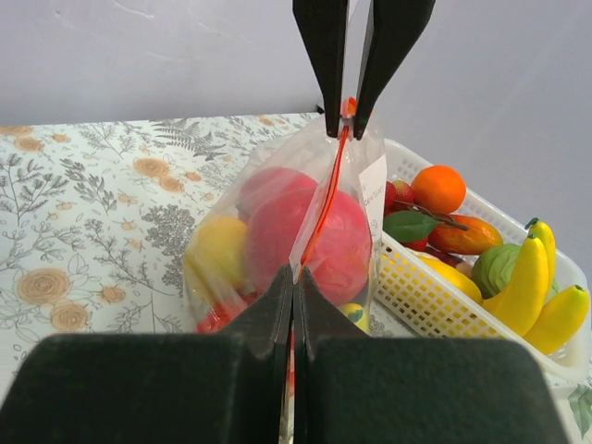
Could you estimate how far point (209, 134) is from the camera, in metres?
The z-distance from the camera to point (209, 134) is 0.611m.
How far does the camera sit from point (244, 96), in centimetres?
Relative to the camera, point (244, 96) sits at a depth of 73.4cm.
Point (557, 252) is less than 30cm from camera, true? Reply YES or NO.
NO
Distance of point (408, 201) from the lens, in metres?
In this image, the depth of point (408, 201) is roughly 0.481m.
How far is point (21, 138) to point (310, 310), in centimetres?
The 3D distance between point (21, 138) and point (310, 310) comes to 50.6cm.
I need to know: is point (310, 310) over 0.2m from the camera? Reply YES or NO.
NO
